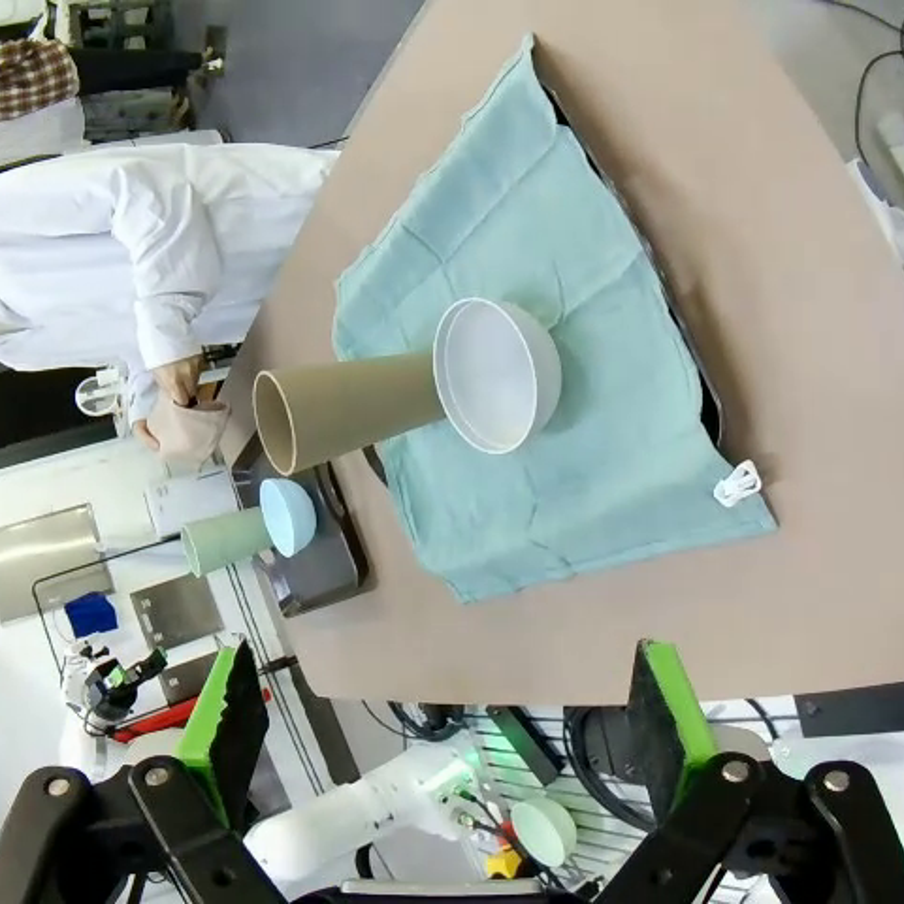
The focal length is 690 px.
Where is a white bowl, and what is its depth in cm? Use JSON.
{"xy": [496, 366], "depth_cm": 51.7}
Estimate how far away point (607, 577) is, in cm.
56.0
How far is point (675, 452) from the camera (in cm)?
41.3
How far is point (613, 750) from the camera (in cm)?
74.0
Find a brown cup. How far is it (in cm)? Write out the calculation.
Position in the image: (321, 413)
Edge pixels: (337, 362), (356, 449)
Size in pixels = sqrt((356 - 337)**2 + (449 - 362)**2) = 89 px
Actual size ~ 7.3 cm
Depth = focal length * actual size / size in pixels = 690 * 7.3 / 89 = 56.6 cm
